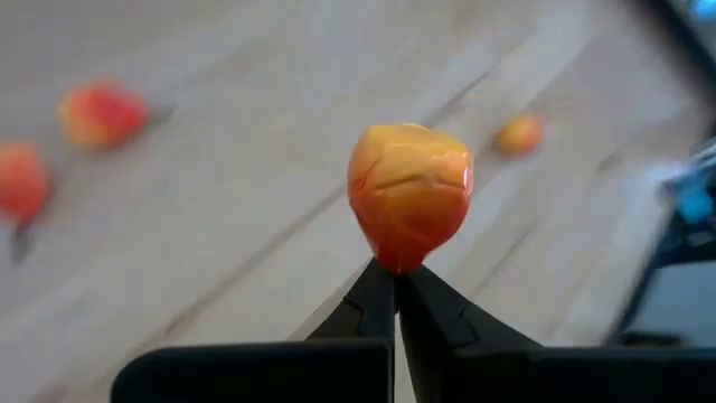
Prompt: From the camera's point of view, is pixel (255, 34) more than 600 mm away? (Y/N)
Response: N.

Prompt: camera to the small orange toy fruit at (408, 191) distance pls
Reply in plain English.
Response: Roughly 81 mm.

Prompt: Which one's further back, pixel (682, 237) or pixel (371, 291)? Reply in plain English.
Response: It would be pixel (682, 237).

